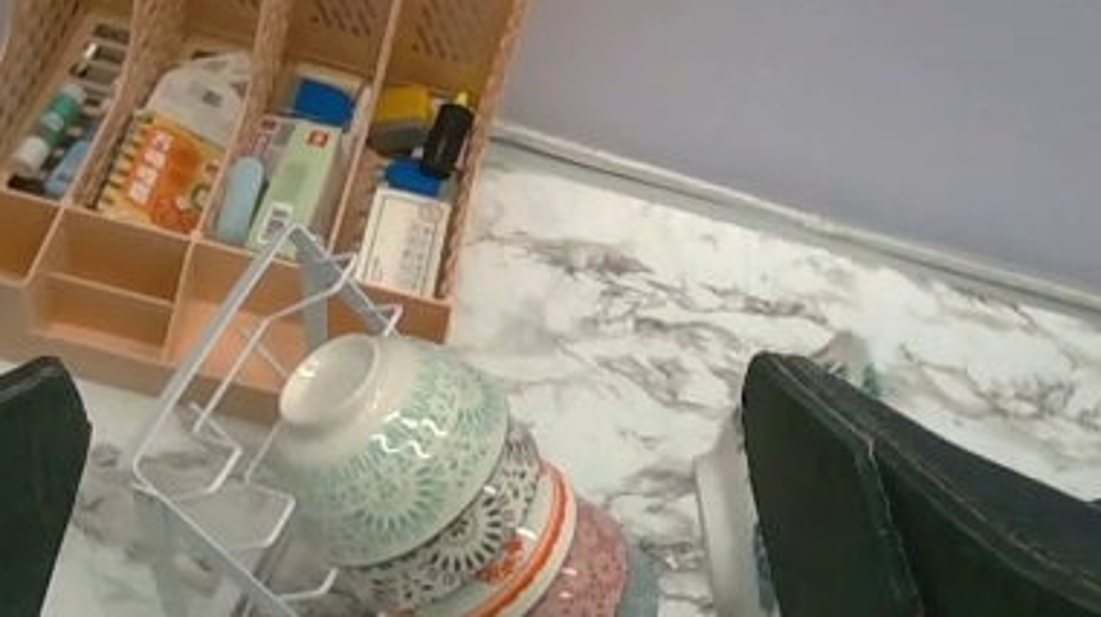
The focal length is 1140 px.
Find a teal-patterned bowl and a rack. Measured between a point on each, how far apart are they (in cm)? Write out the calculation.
Teal-patterned bowl: at (389, 424), depth ≈ 47.8 cm
Rack: at (230, 563), depth ≈ 49.7 cm
Difference across the image ≈ 9.6 cm
Depth difference = 49.7 - 47.8 = 1.9 cm
Straight-line distance = √(difference across the image² + depth difference²) = √(9.6² + 1.9²) = 9.8 cm
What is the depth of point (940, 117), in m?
0.86
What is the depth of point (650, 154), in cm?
92.7
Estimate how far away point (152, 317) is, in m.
0.69
